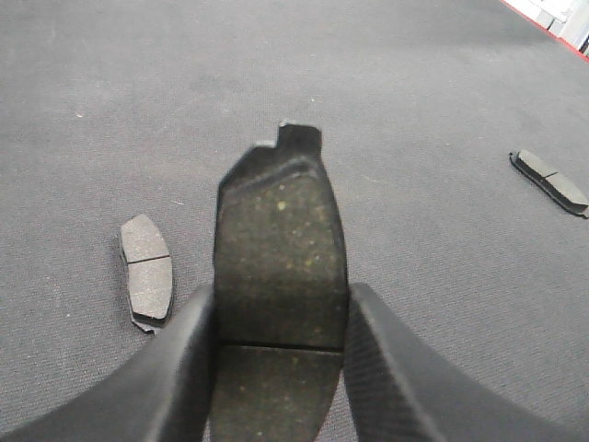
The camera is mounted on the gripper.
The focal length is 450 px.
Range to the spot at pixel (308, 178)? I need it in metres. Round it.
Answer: The spot at pixel (308, 178) sits about 0.11 metres away.
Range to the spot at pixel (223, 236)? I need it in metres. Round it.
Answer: The spot at pixel (223, 236) sits about 0.11 metres away.
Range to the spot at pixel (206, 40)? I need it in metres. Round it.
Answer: The spot at pixel (206, 40) sits about 0.64 metres away.
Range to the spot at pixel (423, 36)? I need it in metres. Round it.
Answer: The spot at pixel (423, 36) sits about 0.80 metres away.
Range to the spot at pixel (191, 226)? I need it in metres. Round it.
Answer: The spot at pixel (191, 226) sits about 0.41 metres away.
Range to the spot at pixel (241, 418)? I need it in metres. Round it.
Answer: The spot at pixel (241, 418) sits about 0.12 metres away.
